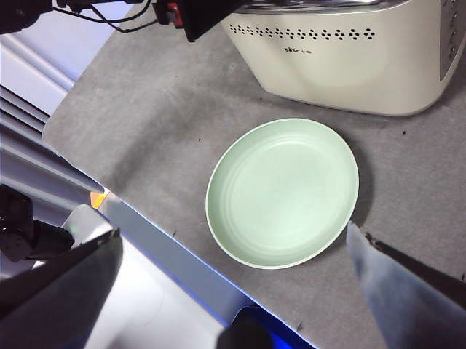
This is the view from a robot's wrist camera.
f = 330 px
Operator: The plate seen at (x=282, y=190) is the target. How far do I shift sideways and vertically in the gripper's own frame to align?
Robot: 5.7 centimeters to the right / 9.9 centimeters down.
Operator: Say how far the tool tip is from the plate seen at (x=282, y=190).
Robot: 28.8 centimeters.
